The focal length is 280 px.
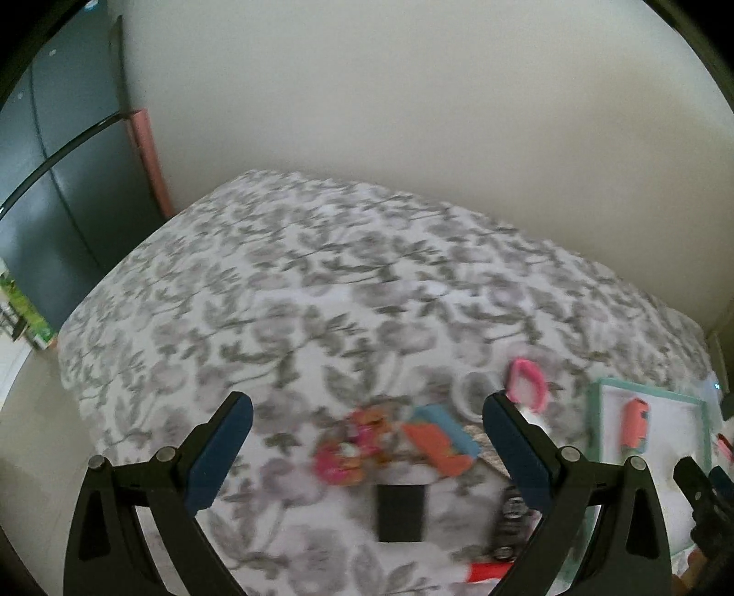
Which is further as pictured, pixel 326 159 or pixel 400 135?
pixel 326 159

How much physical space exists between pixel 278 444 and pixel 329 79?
674 millimetres

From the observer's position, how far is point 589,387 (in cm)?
25.3

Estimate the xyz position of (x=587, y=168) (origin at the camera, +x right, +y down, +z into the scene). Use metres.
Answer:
(0.395, -0.262, 0.333)

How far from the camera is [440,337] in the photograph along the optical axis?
1.031 feet

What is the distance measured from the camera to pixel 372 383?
283 mm

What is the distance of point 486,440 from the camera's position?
22.3 cm

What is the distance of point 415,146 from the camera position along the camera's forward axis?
1.602ft

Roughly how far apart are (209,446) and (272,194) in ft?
2.022

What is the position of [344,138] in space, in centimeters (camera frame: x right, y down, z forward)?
(-4.8, -39.8, 54.7)

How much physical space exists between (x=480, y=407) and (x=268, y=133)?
0.795 m

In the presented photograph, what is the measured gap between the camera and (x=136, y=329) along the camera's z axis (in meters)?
0.336

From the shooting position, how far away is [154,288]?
1.293 ft

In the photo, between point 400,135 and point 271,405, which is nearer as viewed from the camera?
point 271,405

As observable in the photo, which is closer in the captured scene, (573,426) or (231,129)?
(573,426)

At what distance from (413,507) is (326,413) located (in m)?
0.123

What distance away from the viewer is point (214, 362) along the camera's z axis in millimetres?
300
